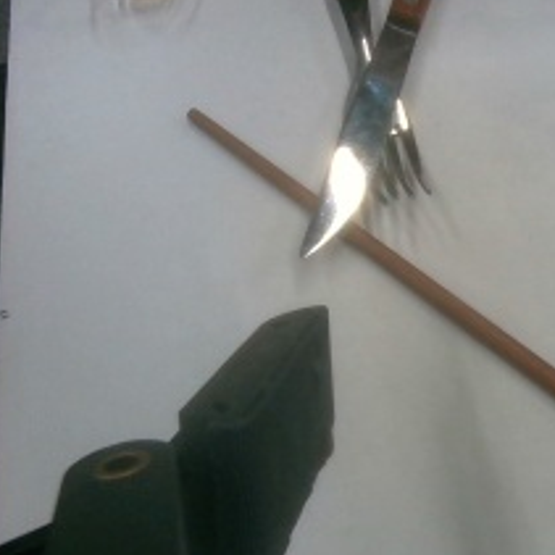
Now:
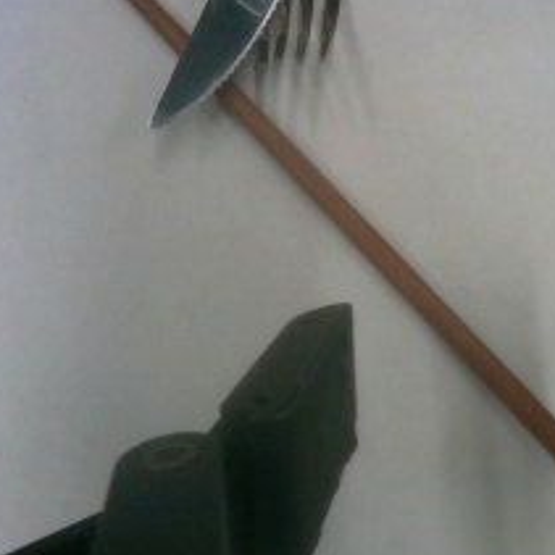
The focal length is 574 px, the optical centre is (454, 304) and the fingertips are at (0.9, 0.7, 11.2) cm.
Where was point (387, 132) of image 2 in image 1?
[471, 244]
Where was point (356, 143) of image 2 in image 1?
[447, 253]
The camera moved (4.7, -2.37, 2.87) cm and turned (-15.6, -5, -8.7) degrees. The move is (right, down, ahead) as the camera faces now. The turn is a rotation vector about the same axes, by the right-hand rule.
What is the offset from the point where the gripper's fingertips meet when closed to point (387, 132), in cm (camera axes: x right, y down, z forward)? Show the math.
Same point in image 1: (471, 244)
Lens distortion: small
With the camera's turn undone = (471, 244) rotated by (15.6, 5, 8.7) degrees = (547, 84)
Parallax in x = 547 − 387 = 160 px
Pixels from centre = 547 − 454 = 93 px
Depth = (focal length × move right − pixels from centre × move ahead) / parallax = (574 × 4.7 − 93 × 2.87) / 160 = (2697.8 − 266.91) / 160 = 2430.89 / 160 = 15.2 cm
Right of the camera = (x − centre x) × depth / focal length = (387 − 454) × 15.2 / 574 = -1.8 cm
Down from the camera = (y − centre y) × depth / focal length = (132 − 304) × 15.2 / 574 = -4.6 cm
From the fingertips = (right, down, depth) − fingertips = (-1.8, -4.6, 15.2) − (0.9, 0.7, 11.2) = (-2.7, -5.3, 4.0) cm
Would the fingertips close on that exact spot? no
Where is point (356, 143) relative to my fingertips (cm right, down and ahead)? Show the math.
Same point in image 1: (447, 253)
Lens distortion: small
With the camera's turn undone = (447, 253) rotated by (15.6, 5, 8.7) degrees = (519, 91)
Parallax in x = 519 − 356 = 163 px
Pixels from centre = 519 − 454 = 65 px
Depth = (focal length × move right − pixels from centre × move ahead) / parallax = (574 × 4.7 − 65 × 2.87) / 163 = (2697.8 − 186.55) / 163 = 2511.25 / 163 = 15.4 cm
Right of the camera = (x − centre x) × depth / focal length = (356 − 454) × 15.4 / 574 = -2.6 cm
Down from the camera = (y − centre y) × depth / focal length = (143 − 304) × 15.4 / 574 = -4.3 cm
From the fingertips = (right, down, depth) − fingertips = (-2.6, -4.3, 15.4) − (0.9, 0.7, 11.2) = (-3.5, -5.0, 4.2) cm
Would the fingertips close on that exact spot? no
